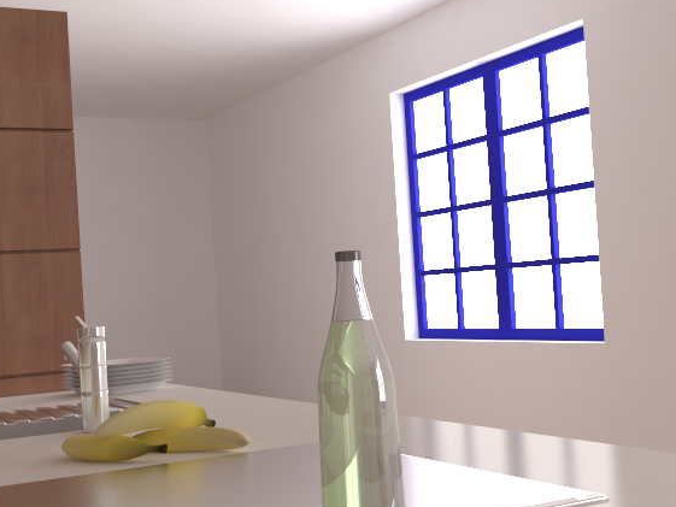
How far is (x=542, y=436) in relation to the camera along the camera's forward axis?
1.36 metres

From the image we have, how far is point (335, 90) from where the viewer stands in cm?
680

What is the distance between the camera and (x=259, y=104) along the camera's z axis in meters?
7.88

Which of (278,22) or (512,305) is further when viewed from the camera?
(278,22)

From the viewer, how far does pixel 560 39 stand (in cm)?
496

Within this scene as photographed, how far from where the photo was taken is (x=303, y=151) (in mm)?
7260

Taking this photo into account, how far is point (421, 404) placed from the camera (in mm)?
6012

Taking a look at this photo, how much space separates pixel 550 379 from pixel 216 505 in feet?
13.5

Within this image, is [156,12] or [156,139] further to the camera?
[156,139]

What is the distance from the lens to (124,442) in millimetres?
1380

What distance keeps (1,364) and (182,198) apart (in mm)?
5337

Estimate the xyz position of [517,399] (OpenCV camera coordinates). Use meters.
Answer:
(0.88, 0.72, 5.20)

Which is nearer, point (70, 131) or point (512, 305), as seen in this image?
point (70, 131)

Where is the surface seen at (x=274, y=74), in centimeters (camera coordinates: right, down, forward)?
(-43, -120, 721)

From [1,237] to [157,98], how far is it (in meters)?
4.46

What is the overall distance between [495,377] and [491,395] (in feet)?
0.35

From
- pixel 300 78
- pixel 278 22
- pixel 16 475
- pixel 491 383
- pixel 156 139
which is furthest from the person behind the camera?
pixel 156 139

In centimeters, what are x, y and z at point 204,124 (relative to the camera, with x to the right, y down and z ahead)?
(-110, -106, 887)

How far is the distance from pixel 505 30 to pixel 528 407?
1834mm

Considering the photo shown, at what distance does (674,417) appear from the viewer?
4.26 metres

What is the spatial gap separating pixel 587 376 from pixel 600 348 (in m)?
0.16

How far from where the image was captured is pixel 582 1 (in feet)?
15.3

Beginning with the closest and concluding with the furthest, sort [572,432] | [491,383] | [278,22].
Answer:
1. [572,432]
2. [491,383]
3. [278,22]
